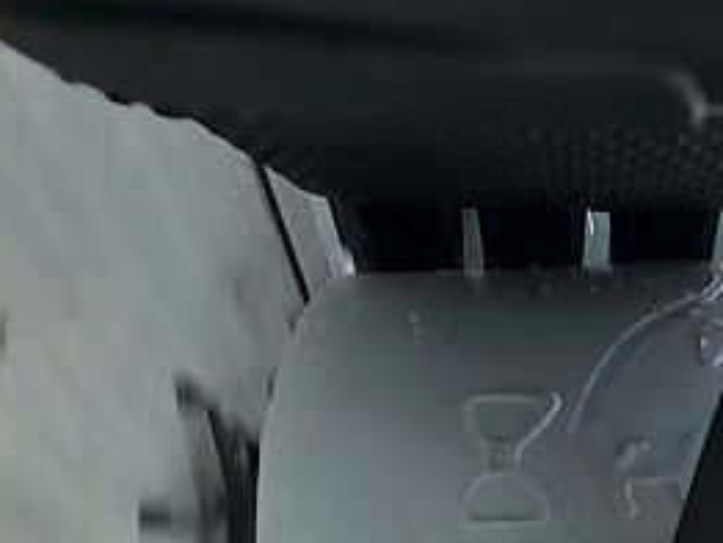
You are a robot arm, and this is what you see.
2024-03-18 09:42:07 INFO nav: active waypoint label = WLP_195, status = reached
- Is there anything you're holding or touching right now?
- Can't tell from this view
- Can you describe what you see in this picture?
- A dim, blurry close-up shows a smooth grey object with raised outlines on it, a dark textured part across the top, and a pale area on the left.
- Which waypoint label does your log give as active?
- The active waypoint label is WLP_195.
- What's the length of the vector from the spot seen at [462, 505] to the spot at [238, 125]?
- ~0.039 m.
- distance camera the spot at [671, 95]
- ~0.050 m.
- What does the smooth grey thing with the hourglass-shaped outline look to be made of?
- It looks like it's made of plastic.
